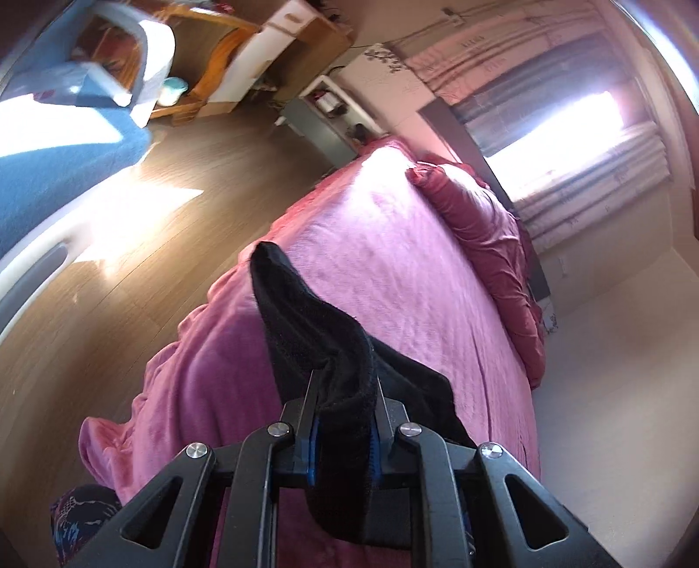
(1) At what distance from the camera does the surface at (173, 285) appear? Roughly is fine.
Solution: 59cm
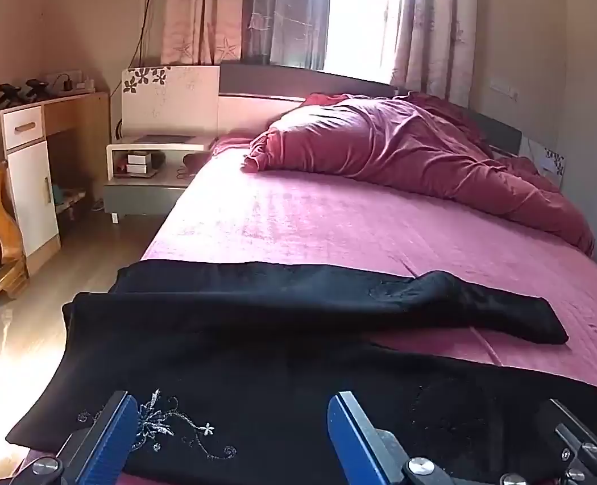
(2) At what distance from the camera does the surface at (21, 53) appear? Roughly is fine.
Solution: 130cm
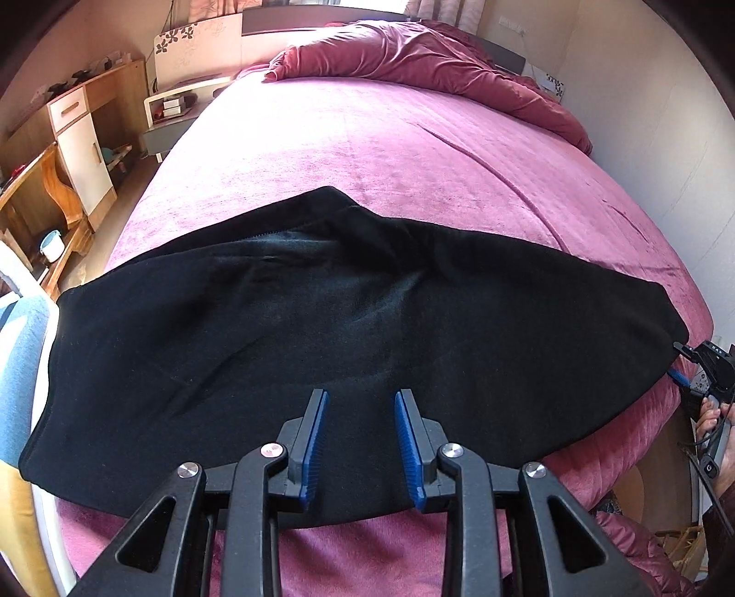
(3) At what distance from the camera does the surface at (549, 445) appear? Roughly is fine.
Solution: 15cm
